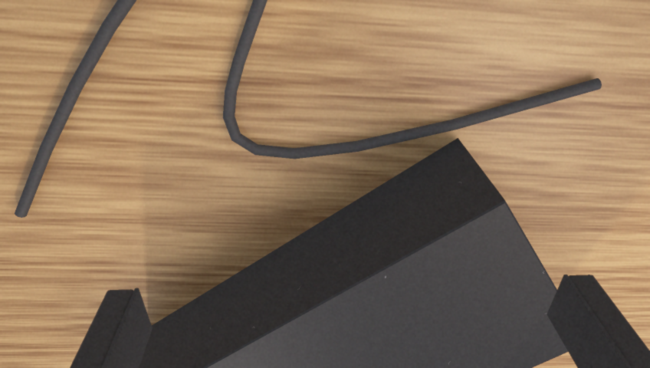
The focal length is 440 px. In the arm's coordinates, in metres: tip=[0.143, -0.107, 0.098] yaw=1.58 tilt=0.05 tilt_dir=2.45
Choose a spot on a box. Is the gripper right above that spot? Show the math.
Box: at (382, 287)
Spot straight below the gripper: (318, 93)
Gap right in the picture ~ 0.027 m
Gap up in the picture ~ -0.076 m
Picture right, in the arm's axes = (cos(yaw), sin(yaw)) = (cos(1.58), sin(1.58)) = (-0.009, 1.000)
Picture up, in the arm's axes = (-sin(yaw), cos(yaw)) = (-1.000, -0.009)
Move = gap right * picture right + gap up * picture up = 0.027 * (-0.009, 1.000) + (-0.076) * (-1.000, -0.009) = (0.076, 0.028) m
Target = tip + move = (0.143, -0.107) + (0.076, 0.028) = (0.219, -0.079) m
Length of the move = sqrt(0.076**2 + 0.028**2) = 0.081 m
Lined up (within 0.02 m)? 0.081 >= 0.02, so no
